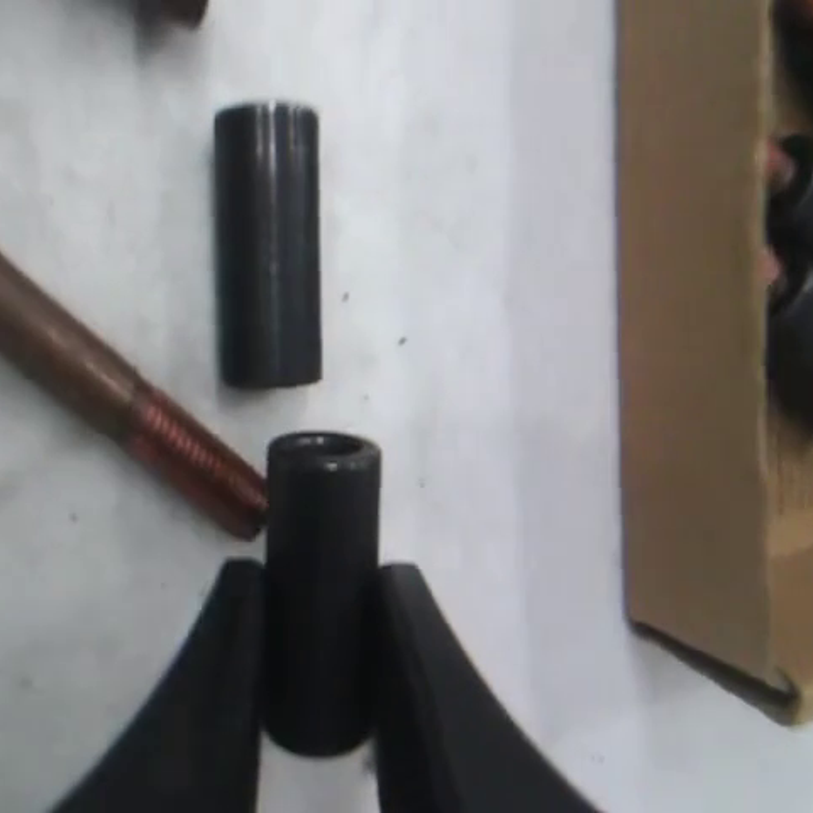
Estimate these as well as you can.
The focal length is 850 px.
The estimated width of the smooth black tubular sleeve is 1.5 centimetres.
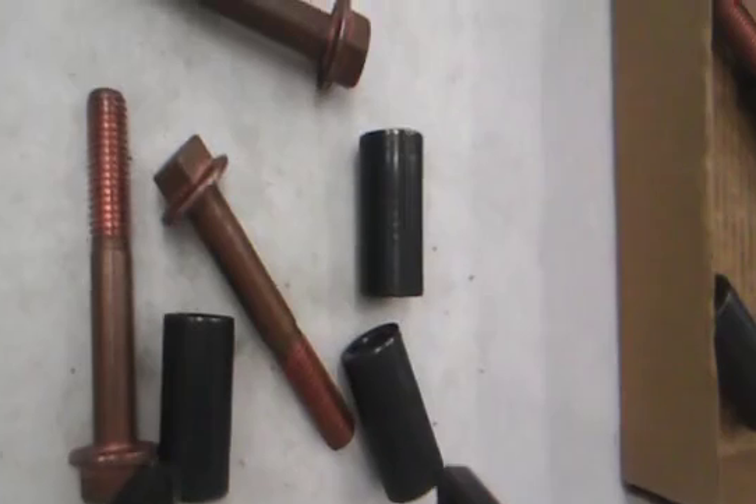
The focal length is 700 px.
The estimated width of the upright-lying sleeve at pixel column 197, row 405 is 1.5 centimetres.
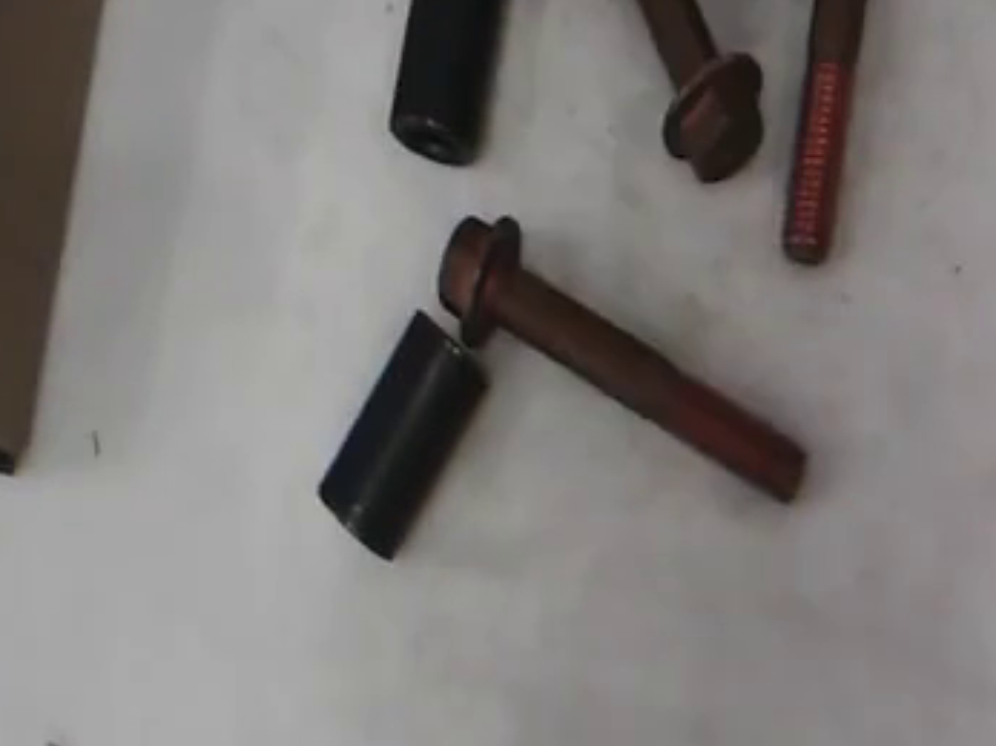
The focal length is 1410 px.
The estimated width of the black sleeve is 1.7 centimetres.
